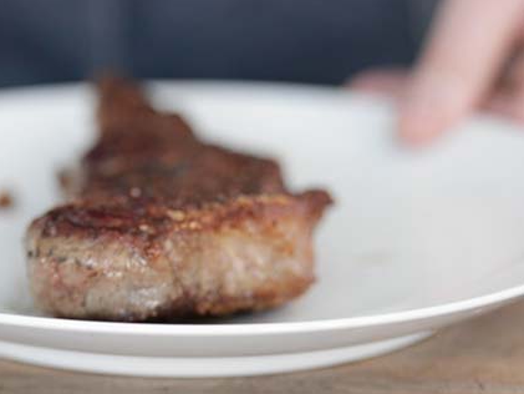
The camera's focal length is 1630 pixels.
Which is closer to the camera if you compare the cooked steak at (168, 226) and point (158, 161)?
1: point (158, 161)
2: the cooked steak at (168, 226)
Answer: 2
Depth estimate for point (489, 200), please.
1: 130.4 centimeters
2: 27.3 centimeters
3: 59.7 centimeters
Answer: 3
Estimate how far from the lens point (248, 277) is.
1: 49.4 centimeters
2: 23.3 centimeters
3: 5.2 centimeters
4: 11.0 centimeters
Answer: 1
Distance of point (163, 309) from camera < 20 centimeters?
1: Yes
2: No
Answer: 2
